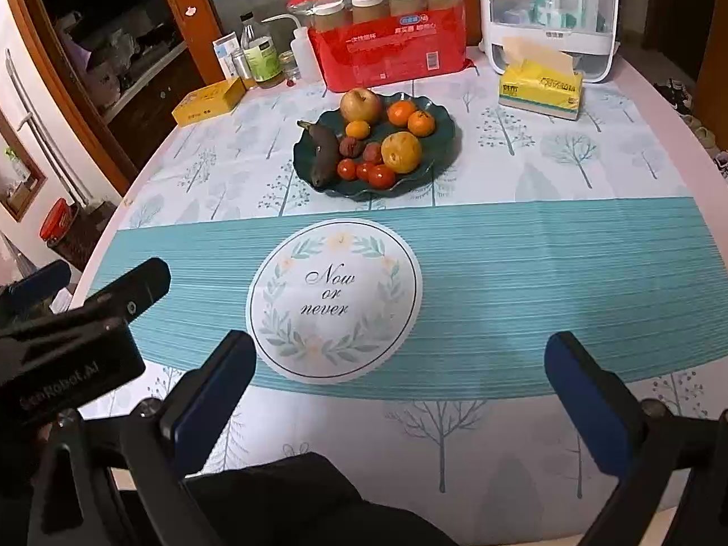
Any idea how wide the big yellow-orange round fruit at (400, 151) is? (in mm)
50 mm.
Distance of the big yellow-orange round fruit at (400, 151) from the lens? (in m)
0.425 m.
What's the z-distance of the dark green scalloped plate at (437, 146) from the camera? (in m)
0.467 m.
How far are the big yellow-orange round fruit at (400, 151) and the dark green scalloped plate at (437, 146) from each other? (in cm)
7.0 cm.
